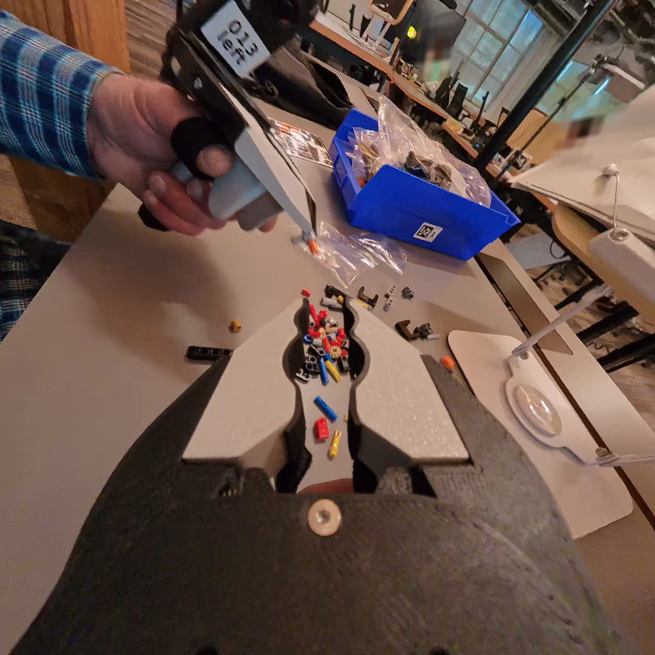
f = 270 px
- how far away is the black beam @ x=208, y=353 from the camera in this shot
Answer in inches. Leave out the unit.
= 8.2
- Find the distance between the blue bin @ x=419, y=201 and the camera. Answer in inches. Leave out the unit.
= 16.1
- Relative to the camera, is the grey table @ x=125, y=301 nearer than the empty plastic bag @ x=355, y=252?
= yes
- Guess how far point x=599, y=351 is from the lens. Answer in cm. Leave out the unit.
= 238.6
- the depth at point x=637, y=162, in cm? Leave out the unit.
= 25.5
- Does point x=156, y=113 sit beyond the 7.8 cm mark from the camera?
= yes
